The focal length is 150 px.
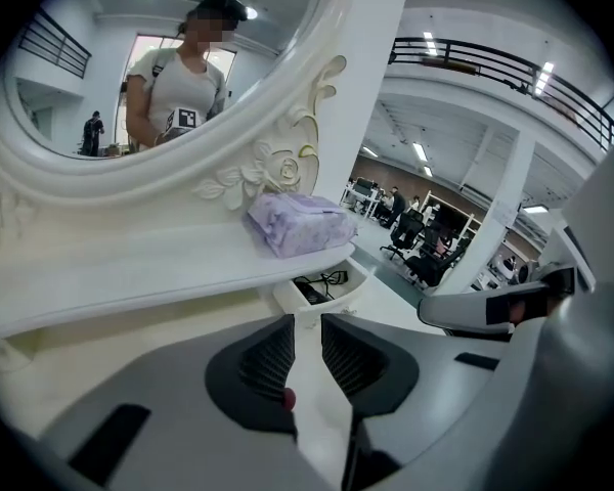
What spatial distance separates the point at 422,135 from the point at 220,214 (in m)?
4.42

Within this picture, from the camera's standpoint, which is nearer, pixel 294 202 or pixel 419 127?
pixel 294 202

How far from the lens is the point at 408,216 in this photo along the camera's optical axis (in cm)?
274.3

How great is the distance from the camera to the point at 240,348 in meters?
0.06

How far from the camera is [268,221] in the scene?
0.19 meters

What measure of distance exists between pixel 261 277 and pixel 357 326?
0.379ft

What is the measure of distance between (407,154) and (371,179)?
4.304ft

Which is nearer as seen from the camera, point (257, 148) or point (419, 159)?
point (257, 148)

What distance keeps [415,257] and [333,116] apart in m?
2.63

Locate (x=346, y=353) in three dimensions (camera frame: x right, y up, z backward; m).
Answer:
(0.022, -0.061, -0.076)

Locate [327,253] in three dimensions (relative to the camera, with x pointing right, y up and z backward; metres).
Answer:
(0.034, -0.012, -0.245)

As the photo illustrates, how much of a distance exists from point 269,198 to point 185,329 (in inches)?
8.26

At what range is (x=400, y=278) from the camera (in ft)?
7.55

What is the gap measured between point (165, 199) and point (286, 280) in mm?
188

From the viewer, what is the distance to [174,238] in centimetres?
16.5

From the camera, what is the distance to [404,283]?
2.19m

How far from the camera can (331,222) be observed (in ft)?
0.72

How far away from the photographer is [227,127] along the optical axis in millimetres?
140

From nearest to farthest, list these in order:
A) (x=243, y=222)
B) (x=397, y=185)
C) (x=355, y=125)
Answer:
(x=243, y=222)
(x=355, y=125)
(x=397, y=185)

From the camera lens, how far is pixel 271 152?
0.20 metres

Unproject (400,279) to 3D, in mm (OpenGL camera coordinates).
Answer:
(1516, -564, -2270)

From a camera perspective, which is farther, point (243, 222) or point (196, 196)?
point (243, 222)

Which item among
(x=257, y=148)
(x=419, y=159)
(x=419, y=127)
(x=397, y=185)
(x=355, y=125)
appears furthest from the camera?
(x=397, y=185)
